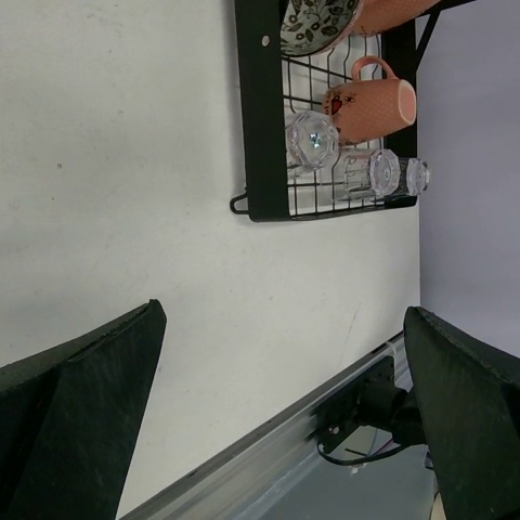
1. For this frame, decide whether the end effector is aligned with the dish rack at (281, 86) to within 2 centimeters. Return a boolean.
False
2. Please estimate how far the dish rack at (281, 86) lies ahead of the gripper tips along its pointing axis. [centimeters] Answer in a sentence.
Along the gripper's pointing direction, the dish rack at (281, 86) lies ahead of the fingertips by 25.2 centimeters.
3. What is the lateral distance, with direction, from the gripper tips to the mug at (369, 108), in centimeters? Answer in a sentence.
Laterally, the mug at (369, 108) lies away from the gripper tips by 7.5 centimeters to the right.
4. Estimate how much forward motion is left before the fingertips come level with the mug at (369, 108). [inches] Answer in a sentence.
Moving straight along its axis, the tool tip reaches the level of the mug at (369, 108) after 12.7 inches.
